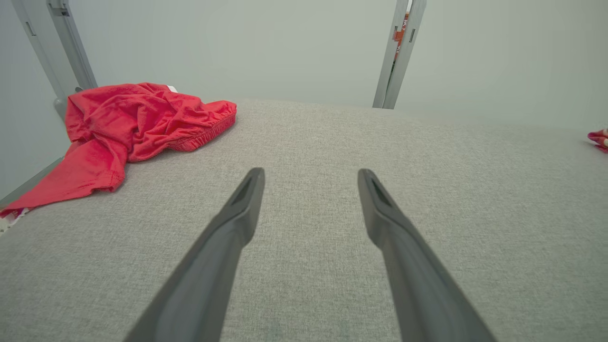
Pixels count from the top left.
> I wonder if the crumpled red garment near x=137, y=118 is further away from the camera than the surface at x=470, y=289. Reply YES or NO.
YES
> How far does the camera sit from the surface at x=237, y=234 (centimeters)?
7.6 cm
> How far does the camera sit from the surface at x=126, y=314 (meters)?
0.156 m
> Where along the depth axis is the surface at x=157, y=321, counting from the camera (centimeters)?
5.0 cm
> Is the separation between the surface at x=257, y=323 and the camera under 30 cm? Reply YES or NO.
YES
